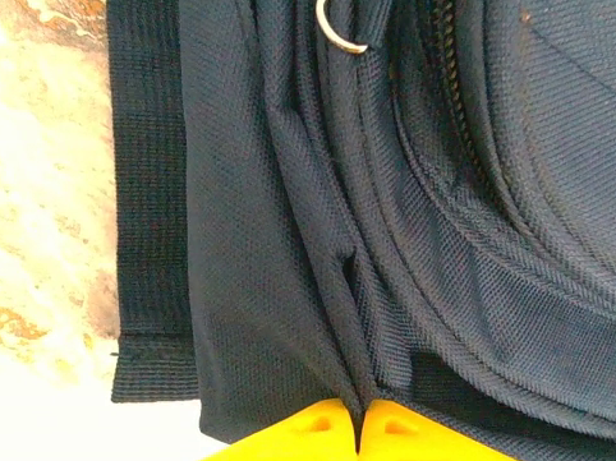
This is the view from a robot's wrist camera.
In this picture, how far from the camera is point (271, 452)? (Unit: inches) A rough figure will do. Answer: 3 inches.
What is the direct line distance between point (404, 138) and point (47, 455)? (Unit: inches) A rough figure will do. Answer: 5 inches.
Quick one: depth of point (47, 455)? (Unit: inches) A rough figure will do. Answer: 5 inches.
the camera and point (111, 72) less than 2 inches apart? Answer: No.
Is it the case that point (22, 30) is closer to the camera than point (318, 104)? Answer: No.
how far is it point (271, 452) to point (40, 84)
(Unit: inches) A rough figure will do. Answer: 5 inches.
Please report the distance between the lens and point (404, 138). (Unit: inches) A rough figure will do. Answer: 4 inches.
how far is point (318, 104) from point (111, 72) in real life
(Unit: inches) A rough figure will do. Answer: 3 inches.
